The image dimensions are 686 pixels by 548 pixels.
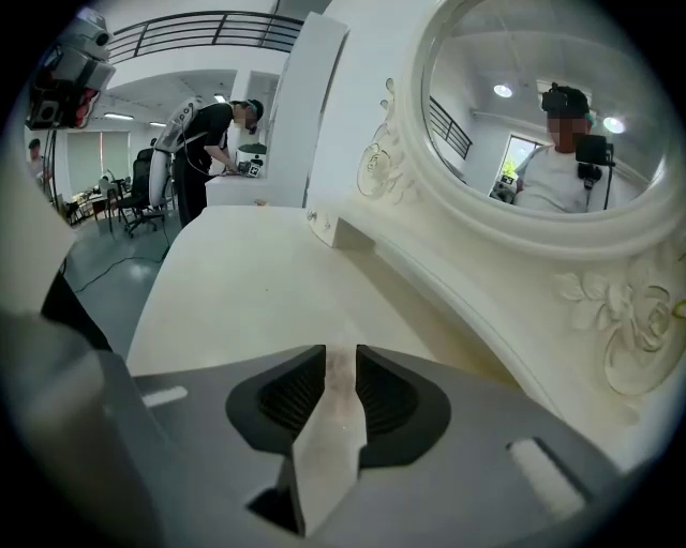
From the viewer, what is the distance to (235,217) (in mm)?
373

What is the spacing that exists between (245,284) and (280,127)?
970mm

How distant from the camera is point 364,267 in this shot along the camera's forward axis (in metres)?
0.310

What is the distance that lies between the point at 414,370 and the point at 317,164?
1.005 meters

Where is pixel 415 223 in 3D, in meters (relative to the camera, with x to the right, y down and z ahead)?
(0.133, -0.088, 0.276)

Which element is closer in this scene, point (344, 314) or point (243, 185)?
point (344, 314)

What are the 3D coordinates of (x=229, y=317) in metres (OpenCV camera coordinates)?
(-0.127, 0.052, 0.157)

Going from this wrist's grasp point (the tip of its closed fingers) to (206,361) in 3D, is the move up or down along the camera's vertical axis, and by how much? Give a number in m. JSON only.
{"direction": "down", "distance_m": 0.031}

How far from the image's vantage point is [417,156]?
0.239 metres

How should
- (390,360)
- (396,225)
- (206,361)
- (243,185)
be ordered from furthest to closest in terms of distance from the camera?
(243,185) → (396,225) → (206,361) → (390,360)

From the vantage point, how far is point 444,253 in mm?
230

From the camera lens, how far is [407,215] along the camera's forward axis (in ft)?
0.949

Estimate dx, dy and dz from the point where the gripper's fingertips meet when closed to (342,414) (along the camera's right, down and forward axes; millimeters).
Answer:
(7, 67, 2)

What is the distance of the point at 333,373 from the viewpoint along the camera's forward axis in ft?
0.455

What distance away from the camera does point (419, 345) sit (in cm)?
18.5

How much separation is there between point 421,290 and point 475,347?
130 millimetres

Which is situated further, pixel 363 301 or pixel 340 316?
pixel 363 301

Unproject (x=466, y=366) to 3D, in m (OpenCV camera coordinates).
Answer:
(0.163, 0.126, 0.164)

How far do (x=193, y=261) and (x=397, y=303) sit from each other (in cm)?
33.9

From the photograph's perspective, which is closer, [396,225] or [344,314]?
[344,314]

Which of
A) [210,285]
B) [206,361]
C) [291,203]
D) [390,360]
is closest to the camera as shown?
[390,360]

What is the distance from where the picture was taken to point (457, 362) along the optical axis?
0.554 feet

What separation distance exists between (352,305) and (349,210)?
17.2 centimetres

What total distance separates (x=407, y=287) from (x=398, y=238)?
0.360ft

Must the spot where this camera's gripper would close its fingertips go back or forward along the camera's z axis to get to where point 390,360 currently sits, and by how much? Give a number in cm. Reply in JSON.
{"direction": "back", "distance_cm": 2.3}

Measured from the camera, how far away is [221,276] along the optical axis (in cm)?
20.2

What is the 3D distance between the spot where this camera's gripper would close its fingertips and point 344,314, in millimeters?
97
